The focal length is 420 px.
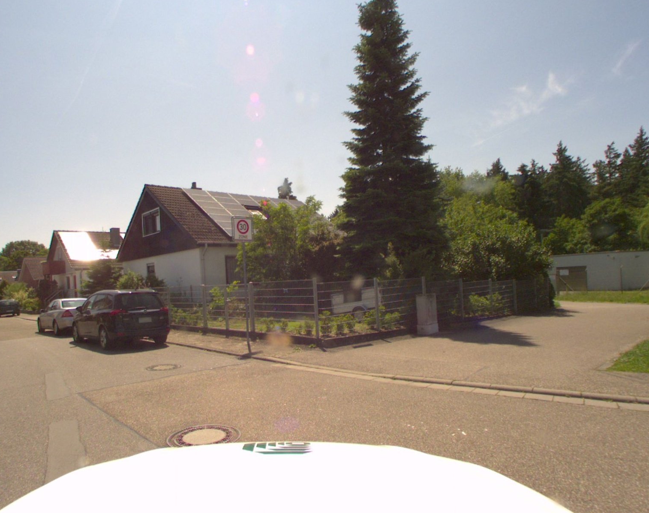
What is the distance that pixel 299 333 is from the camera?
10.8m

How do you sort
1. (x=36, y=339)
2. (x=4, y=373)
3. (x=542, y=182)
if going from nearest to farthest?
1. (x=4, y=373)
2. (x=36, y=339)
3. (x=542, y=182)

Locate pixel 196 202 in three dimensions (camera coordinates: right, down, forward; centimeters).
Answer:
(-726, -295, 2260)

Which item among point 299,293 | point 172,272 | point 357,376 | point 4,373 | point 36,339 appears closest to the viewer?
point 357,376

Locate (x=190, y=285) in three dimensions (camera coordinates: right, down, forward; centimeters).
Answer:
(-671, 138, 1972)

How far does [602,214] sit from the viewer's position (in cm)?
5701

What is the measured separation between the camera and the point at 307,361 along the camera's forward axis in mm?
8268

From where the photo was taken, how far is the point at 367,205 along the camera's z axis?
1637 centimetres

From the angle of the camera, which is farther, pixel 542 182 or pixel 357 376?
pixel 542 182

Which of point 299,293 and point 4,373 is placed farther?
point 299,293

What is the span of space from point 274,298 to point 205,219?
233 inches

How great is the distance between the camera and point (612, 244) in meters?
54.4

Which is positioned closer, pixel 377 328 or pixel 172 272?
pixel 377 328

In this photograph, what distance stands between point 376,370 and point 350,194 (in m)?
11.3

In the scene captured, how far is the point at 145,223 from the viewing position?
2312cm

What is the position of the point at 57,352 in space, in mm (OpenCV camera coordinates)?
(-7385, 2580, 10430)

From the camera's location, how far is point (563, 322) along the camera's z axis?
1547cm

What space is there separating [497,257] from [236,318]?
12.6 meters

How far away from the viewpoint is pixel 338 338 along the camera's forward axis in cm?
1006

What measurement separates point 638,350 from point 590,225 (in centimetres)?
5675

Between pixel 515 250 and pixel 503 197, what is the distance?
2706 inches

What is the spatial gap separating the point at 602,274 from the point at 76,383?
166 ft

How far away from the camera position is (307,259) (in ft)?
57.8
